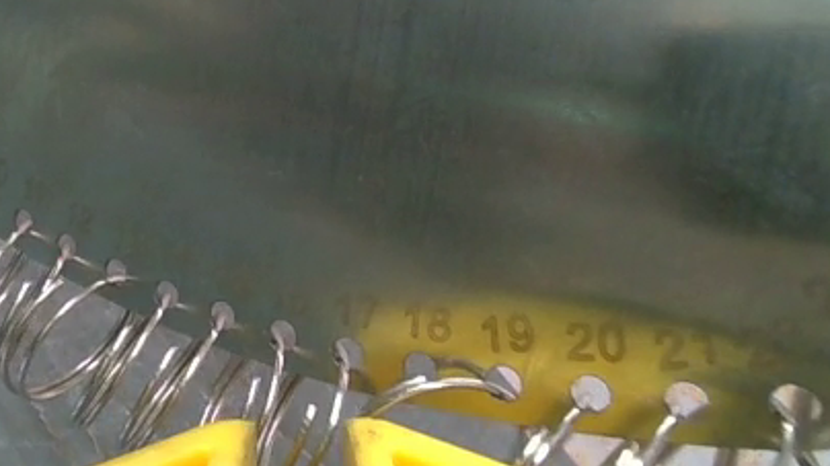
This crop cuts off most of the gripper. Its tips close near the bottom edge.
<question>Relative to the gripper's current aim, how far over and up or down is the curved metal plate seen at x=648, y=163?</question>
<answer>36mm to the right; 35mm up</answer>
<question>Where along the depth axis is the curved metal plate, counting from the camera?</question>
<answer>84mm</answer>
